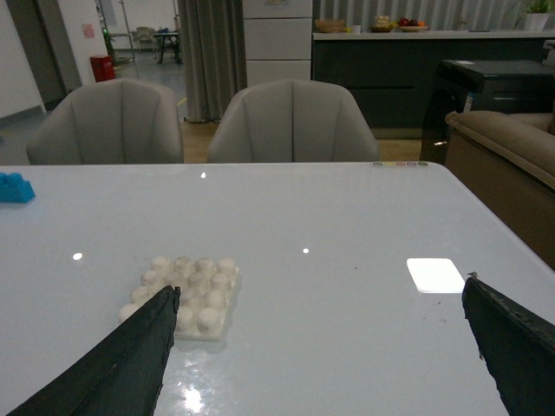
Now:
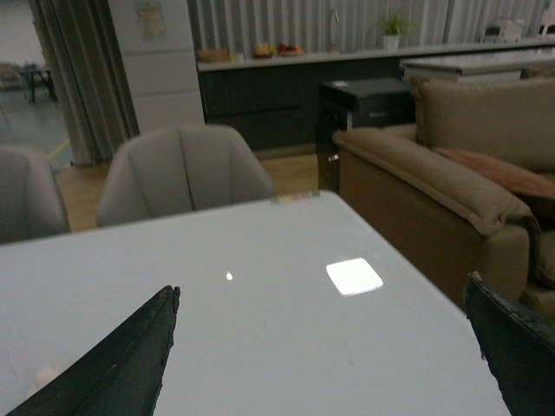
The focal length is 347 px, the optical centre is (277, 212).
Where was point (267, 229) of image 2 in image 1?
[366, 187]
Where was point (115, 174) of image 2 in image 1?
[229, 117]
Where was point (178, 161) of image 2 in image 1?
[287, 113]
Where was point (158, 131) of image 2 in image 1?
[272, 82]
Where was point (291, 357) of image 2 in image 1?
[379, 299]
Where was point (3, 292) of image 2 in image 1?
[130, 199]
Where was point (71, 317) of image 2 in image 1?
[180, 227]
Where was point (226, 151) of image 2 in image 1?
[335, 109]
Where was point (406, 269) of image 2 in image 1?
[519, 247]
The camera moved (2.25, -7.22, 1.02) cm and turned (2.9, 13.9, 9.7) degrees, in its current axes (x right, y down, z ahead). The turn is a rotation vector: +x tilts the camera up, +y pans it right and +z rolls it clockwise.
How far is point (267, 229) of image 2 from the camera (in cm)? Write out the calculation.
Same point in image 1: (366, 187)
Lens distortion: small
With the camera's turn undone = (366, 187) rotated by (-2.9, -13.9, -9.7) degrees = (276, 198)
Parallax in y = 198 - 229 = -31 px
Pixels from centre = 198 - 212 = -14 px
Depth = (focal length * move down - pixels from centre * move ahead) / parallax = (347 * (-7.22) - (-14) * 1.02) / (-31) = (-2505.34 - (-14.28)) / (-31) = -2491.06 / (-31) = 80.4 cm
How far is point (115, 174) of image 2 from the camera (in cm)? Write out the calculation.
Same point in image 1: (229, 117)
Lens distortion: small
With the camera's turn undone = (229, 117) rotated by (-2.9, -13.9, -9.7) degrees = (125, 147)
Parallax in y = 147 - 174 = -27 px
Pixels from centre = 147 - 212 = -65 px
Depth = (focal length * move down - pixels from centre * move ahead) / parallax = (347 * (-7.22) - (-65) * 1.02) / (-27) = (-2505.34 - (-66.3)) / (-27) = -2439.04 / (-27) = 90.3 cm
